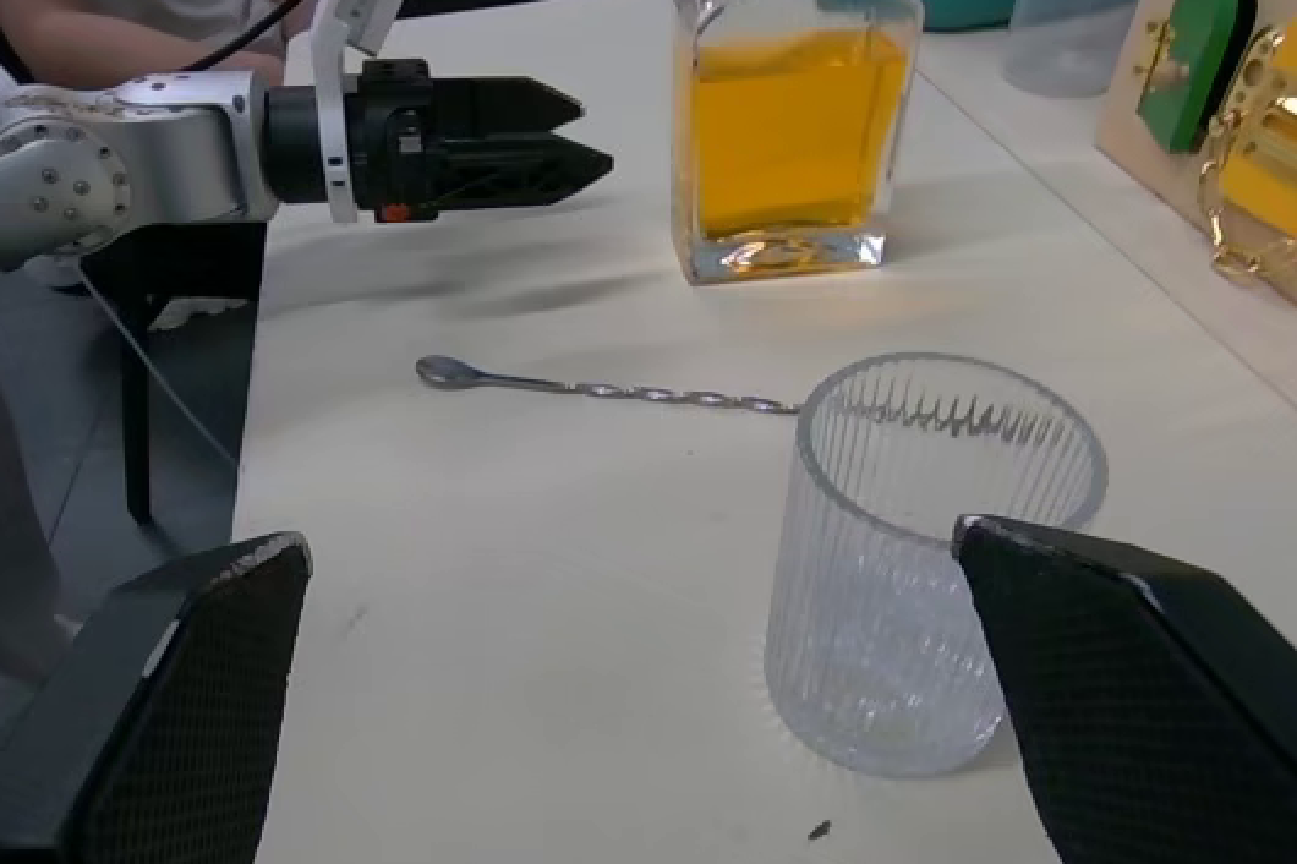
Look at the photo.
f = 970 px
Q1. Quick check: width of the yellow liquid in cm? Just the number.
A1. 8.5

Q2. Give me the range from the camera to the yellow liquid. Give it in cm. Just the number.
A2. 39.0

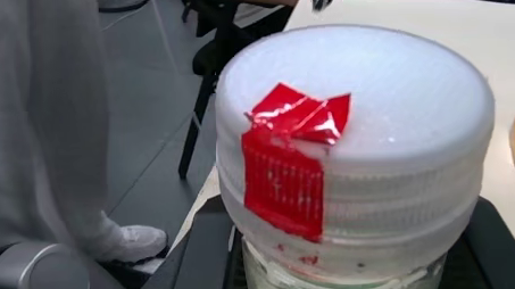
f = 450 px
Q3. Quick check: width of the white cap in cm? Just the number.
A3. 3.6

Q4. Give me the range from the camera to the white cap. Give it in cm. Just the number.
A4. 6.2

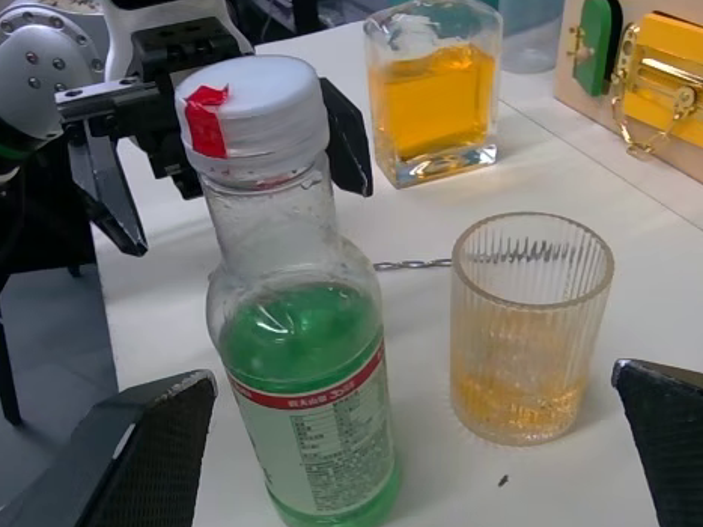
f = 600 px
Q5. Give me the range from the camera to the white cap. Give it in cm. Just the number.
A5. 14.0

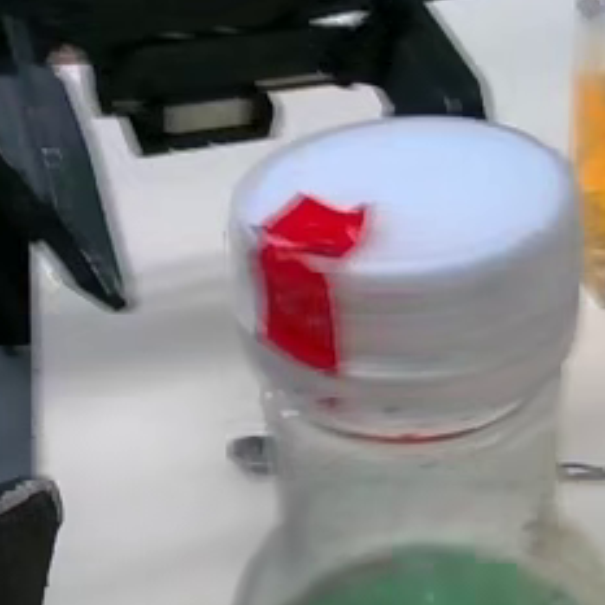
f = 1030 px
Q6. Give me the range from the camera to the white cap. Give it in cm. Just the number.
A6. 9.7

